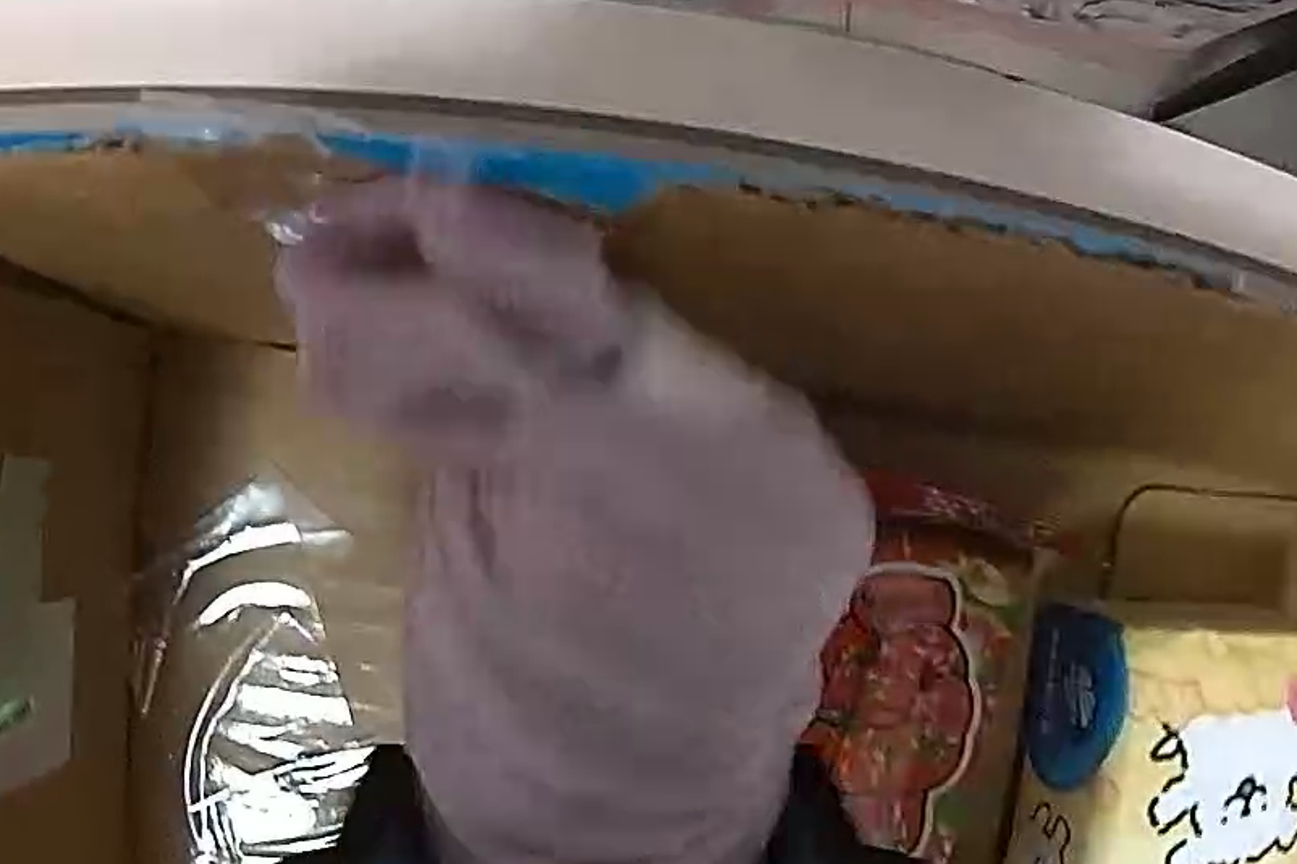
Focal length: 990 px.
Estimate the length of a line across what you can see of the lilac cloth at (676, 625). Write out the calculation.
Actual size: about 4.2 cm
Endpoints: (405, 664), (844, 601)
Apparent size = sqrt((844 - 405)^2 + (664 - 601)^2) = 443 px
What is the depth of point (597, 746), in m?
0.089
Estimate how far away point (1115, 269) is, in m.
0.078
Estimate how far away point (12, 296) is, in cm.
11.2
